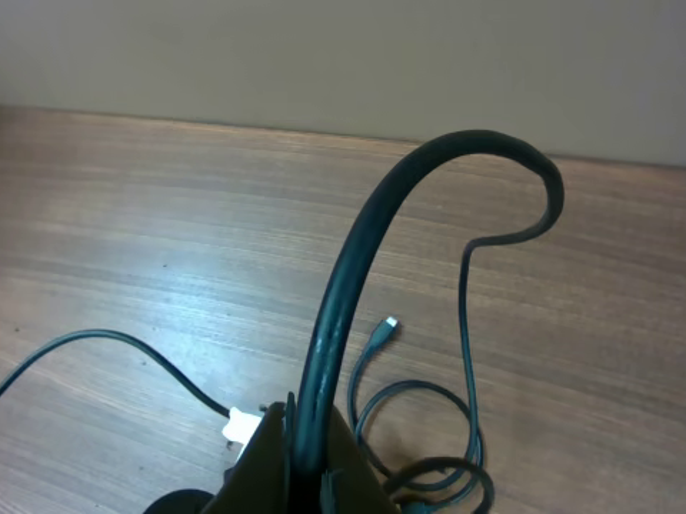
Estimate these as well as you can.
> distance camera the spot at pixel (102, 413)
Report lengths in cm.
About 48.0 cm.
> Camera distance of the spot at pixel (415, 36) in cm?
About 41.6 cm.
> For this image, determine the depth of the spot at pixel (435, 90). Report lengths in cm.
About 47.0 cm.
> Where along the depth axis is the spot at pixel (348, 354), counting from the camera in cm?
About 45.8 cm.
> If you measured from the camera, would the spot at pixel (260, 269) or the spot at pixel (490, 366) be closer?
The spot at pixel (490, 366).
